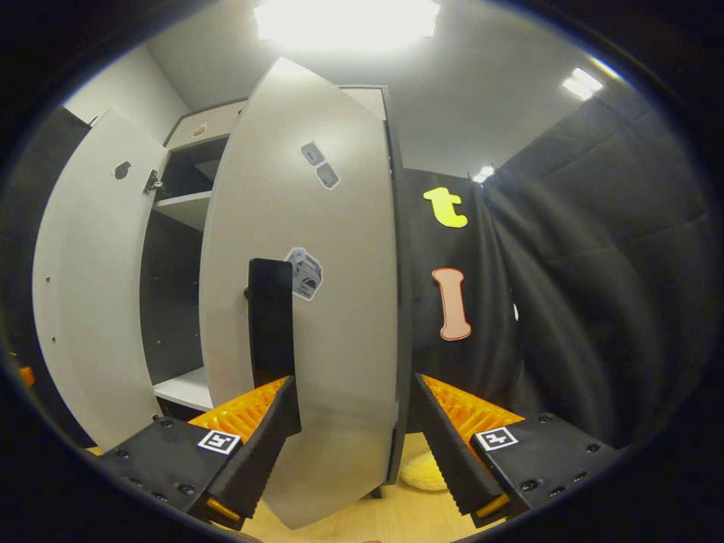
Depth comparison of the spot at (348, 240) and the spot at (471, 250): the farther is the spot at (471, 250).
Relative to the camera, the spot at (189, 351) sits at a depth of 50.8 cm.
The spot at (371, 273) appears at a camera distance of 30.0 cm.
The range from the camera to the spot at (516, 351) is 84.4 cm.
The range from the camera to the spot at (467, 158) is 137.1 cm.
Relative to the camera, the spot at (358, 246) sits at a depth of 29.4 cm.
